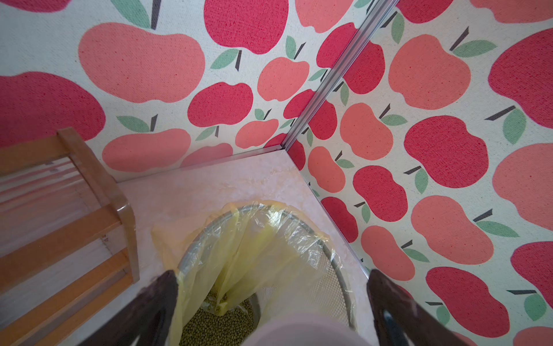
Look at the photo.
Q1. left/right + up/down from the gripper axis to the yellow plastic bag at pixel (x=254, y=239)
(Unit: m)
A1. 0.027 metres to the left, then 0.126 metres down

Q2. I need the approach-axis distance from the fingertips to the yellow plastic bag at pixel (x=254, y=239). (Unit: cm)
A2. approximately 14.7 centimetres

